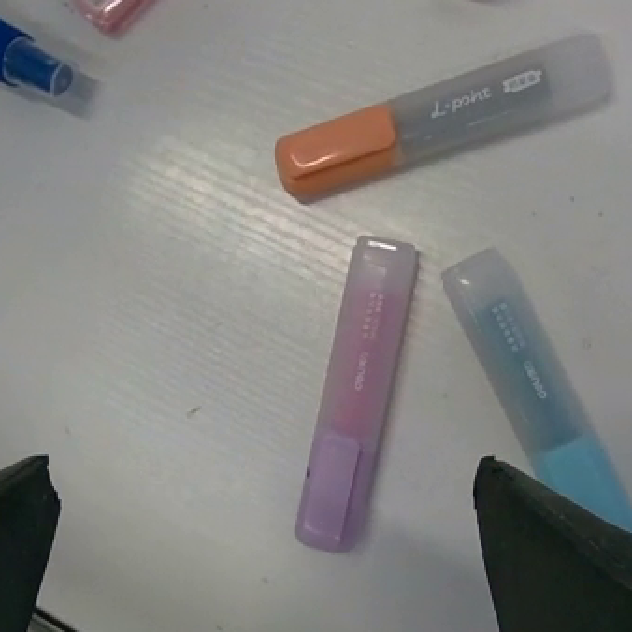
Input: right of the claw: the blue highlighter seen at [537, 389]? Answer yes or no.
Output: Yes.
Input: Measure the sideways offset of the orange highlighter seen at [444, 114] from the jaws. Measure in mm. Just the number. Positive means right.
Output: 58
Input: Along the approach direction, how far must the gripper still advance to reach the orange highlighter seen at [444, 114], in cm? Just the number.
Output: 15.6
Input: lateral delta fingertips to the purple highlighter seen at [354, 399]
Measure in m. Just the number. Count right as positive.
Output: 0.028
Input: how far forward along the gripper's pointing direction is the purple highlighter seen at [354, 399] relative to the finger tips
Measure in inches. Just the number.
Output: 3.4
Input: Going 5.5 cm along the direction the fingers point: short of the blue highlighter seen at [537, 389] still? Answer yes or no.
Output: Yes.
